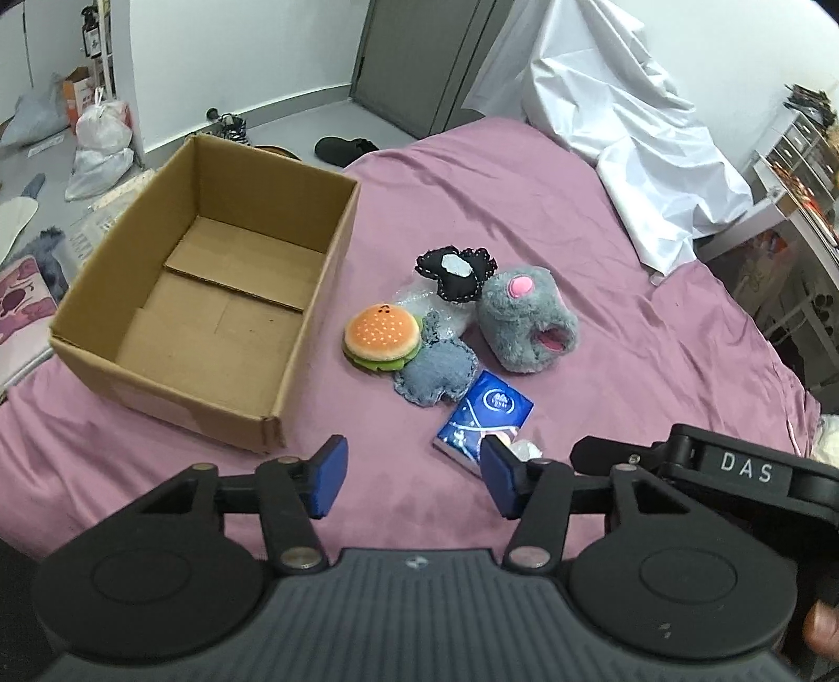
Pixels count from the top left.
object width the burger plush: 59 millimeters
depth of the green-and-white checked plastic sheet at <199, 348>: no green-and-white checked plastic sheet visible
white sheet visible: yes
